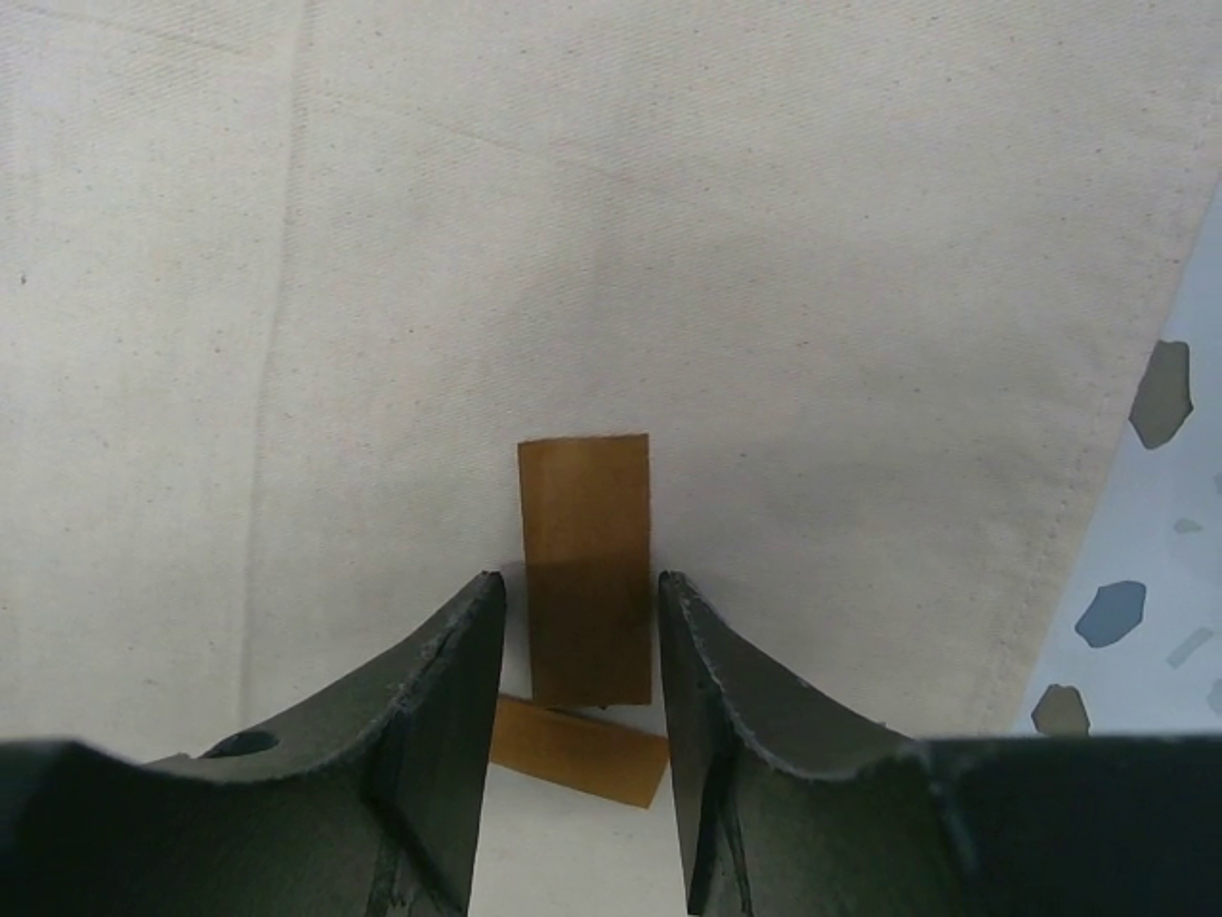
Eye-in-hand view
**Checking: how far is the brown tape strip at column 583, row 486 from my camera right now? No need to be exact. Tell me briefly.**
14 centimetres from the camera.

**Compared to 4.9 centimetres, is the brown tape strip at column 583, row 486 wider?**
No.

